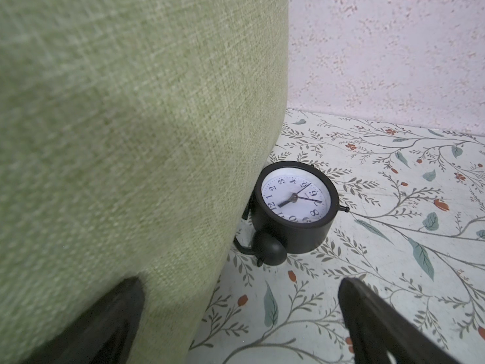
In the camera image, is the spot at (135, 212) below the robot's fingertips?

no

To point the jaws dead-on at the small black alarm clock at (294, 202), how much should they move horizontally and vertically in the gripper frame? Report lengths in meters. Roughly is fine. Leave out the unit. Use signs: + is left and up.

(-0.05, -0.05)

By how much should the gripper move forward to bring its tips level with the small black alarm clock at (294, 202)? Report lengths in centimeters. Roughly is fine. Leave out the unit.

12

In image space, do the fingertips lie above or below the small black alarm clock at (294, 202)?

below

